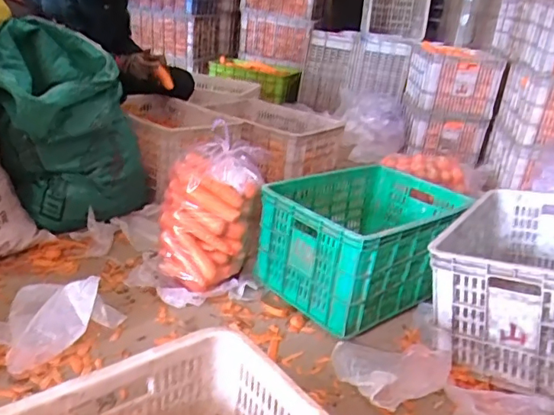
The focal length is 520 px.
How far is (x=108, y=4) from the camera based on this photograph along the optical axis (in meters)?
2.033

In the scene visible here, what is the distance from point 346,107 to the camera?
2913 mm

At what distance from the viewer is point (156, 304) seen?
4.101ft

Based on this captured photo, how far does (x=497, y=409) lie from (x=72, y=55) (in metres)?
1.408

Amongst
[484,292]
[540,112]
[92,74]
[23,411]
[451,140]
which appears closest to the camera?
[23,411]

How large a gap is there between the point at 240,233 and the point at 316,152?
0.743 m

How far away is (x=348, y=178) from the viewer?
4.821 feet

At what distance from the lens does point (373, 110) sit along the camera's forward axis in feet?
9.100

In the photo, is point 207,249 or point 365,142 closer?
point 207,249

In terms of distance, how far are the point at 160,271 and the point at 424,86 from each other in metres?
1.550

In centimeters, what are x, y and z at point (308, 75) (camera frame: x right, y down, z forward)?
(17.4, -72.8, 284.7)

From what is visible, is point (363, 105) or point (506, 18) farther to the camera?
point (363, 105)

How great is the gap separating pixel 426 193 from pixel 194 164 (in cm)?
69.3

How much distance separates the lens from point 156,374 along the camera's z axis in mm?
671

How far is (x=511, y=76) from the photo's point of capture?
213.8 cm

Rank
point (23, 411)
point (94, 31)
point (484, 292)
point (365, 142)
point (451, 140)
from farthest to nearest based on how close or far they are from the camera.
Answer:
1. point (365, 142)
2. point (451, 140)
3. point (94, 31)
4. point (484, 292)
5. point (23, 411)

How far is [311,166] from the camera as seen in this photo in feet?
6.309

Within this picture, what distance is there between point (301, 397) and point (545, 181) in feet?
3.791

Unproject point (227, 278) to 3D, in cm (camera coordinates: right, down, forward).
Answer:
(-12.4, 17.7, 128.4)

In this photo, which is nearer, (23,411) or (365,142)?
(23,411)

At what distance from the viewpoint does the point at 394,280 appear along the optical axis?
122.9 cm

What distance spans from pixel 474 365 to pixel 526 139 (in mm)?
1142

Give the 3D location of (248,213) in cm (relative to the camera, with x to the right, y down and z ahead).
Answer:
(-7.1, 1.6, 127.8)
